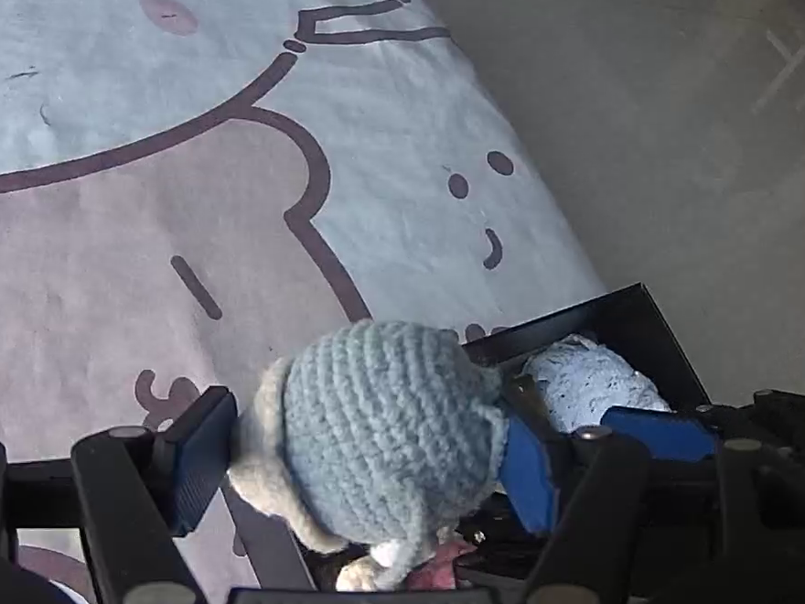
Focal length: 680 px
Between the cartoon blanket at pixel (25, 167) and the blue-grey crocheted toy at pixel (370, 436), the more distant from the lens is the cartoon blanket.
The physical width of the blue-grey crocheted toy at pixel (370, 436) comes out to 4.7 cm.
